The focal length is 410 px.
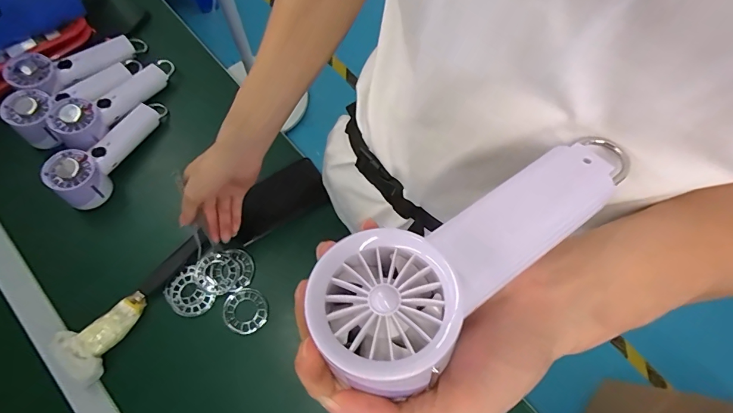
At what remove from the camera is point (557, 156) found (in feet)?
0.721

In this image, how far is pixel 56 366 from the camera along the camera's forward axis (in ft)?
1.636

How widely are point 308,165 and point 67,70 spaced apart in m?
0.407

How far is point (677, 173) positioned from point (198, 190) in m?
0.428

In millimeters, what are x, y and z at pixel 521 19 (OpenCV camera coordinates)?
(73, -89, 194)

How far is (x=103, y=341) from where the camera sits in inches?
20.10

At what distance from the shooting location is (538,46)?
20.0 cm

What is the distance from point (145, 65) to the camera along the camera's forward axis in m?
0.678

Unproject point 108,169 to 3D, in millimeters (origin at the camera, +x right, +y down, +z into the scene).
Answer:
(-374, -54, 592)

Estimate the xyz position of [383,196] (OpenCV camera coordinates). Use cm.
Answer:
(1.7, -1.0, 39.7)

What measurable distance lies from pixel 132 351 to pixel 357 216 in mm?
359

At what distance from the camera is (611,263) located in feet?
0.693

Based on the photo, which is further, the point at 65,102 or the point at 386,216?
the point at 65,102

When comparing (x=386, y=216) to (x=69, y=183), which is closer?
(x=386, y=216)

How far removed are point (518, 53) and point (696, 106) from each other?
83 mm

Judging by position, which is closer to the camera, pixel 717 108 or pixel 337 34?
pixel 717 108

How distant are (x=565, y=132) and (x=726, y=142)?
7.1cm

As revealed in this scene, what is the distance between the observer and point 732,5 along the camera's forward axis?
14.8 centimetres

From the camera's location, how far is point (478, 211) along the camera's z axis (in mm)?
207

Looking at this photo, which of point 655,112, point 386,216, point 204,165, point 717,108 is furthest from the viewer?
point 204,165

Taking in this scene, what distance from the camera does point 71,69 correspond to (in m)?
0.644

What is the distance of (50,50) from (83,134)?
194mm

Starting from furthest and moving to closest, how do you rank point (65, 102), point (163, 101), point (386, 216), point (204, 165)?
point (163, 101), point (65, 102), point (204, 165), point (386, 216)
